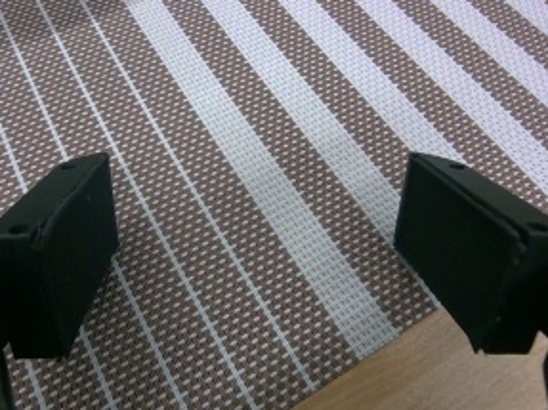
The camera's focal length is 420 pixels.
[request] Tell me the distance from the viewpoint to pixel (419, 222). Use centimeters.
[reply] The depth of pixel (419, 222) is 9.0 cm.
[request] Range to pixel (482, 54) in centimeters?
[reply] Pixel (482, 54) lies at roughly 13.6 cm from the camera.
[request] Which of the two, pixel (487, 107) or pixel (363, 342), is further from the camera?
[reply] Of pixel (487, 107) and pixel (363, 342), the camera is farther from pixel (487, 107).
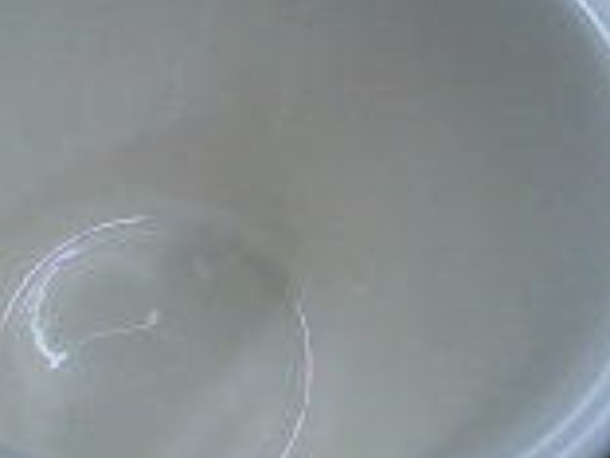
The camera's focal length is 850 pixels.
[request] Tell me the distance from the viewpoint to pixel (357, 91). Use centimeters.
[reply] The depth of pixel (357, 91) is 10.7 cm.
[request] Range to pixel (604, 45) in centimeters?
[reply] Pixel (604, 45) lies at roughly 8.8 cm from the camera.
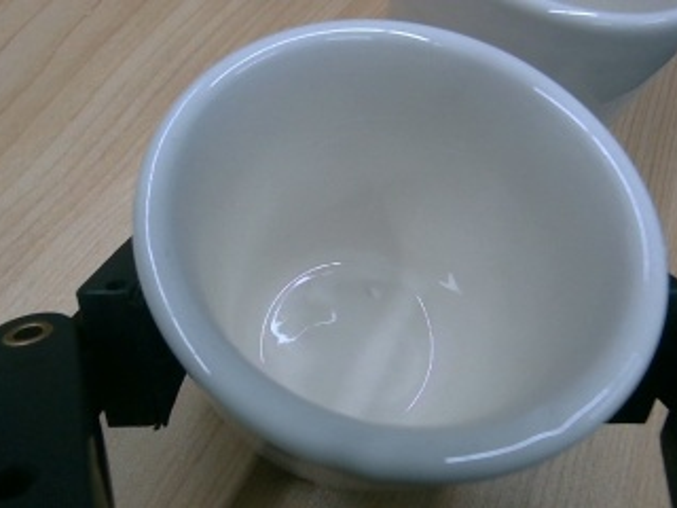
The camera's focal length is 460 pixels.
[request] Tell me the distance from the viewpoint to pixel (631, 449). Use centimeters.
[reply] The depth of pixel (631, 449) is 11.4 cm.
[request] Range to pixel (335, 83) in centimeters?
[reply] Pixel (335, 83) lies at roughly 7.6 cm from the camera.
